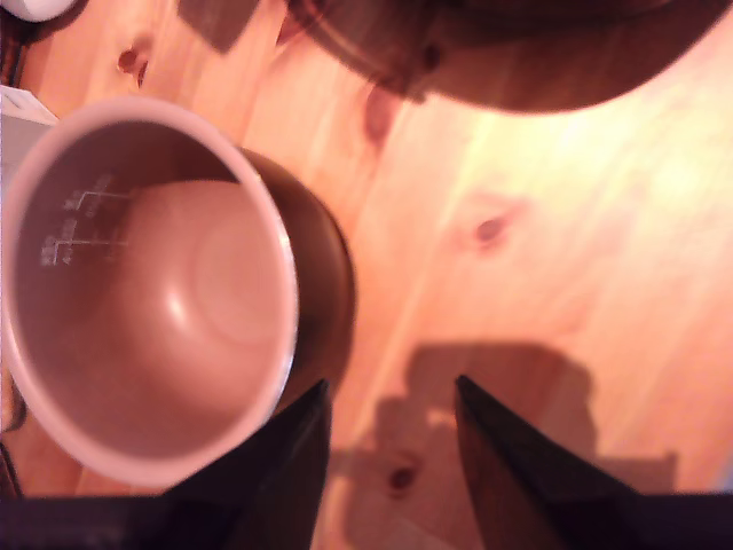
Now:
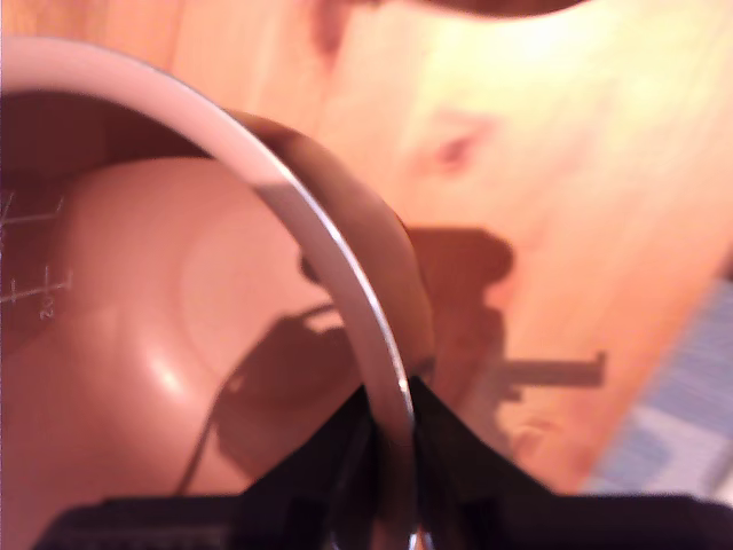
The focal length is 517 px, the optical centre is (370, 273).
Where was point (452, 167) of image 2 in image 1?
[489, 246]
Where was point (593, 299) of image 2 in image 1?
[640, 390]
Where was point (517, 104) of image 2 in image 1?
[553, 188]
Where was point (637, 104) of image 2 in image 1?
[676, 190]
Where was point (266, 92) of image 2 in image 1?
[318, 173]
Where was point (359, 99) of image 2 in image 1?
[401, 180]
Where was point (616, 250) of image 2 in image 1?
[663, 337]
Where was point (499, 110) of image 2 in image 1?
[536, 193]
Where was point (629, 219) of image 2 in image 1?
[675, 305]
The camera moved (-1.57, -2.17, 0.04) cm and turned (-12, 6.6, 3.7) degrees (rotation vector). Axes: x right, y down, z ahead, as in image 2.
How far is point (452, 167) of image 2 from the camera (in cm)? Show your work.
In image 1: (489, 246)
Lens distortion: small
Without the rotation = (489, 246) rotated by (12, -6.6, -3.7) degrees = (425, 130)
Shift in y = 130 - 167 = -37 px
Pixels from centre = 130 - 273 = -143 px
Depth = (focal length * move down - pixels from centre * move ahead) / shift = (517 * (-2.17) - (-143) * 0.04) / (-37) = (-1121.89 - (-5.72)) / (-37) = -1116.17 / (-37) = 30.2 cm
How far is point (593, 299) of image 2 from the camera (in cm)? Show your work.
In image 1: (640, 390)
Lens distortion: small
Without the rotation = (640, 390) rotated by (12, -6.6, -3.7) degrees = (566, 262)
Shift in y = 262 - 299 = -37 px
Pixels from centre = 262 - 273 = -11 px
Depth = (focal length * move down - pixels from centre * move ahead) / shift = (517 * (-2.17) - (-11) * 0.04) / (-37) = (-1121.89 - (-0.44)) / (-37) = -1121.45 / (-37) = 30.3 cm
